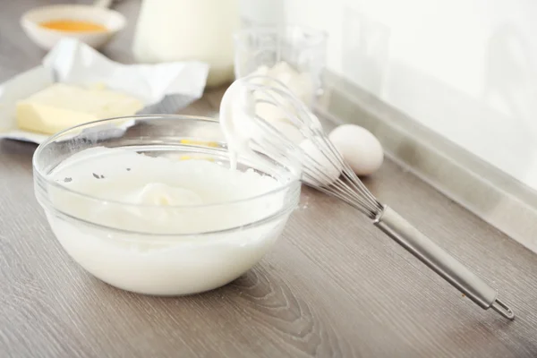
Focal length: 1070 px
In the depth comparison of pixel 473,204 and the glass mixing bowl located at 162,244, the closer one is the glass mixing bowl located at 162,244.
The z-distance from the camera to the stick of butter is 1007 mm.
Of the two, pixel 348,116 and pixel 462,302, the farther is pixel 348,116.
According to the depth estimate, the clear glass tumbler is 1070 mm from the camera.
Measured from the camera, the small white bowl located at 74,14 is 1286 mm away.
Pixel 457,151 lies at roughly 938 mm from the camera.
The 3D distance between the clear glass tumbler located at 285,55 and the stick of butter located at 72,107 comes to 219 mm.
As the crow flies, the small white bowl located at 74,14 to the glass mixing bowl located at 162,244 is 629 mm.
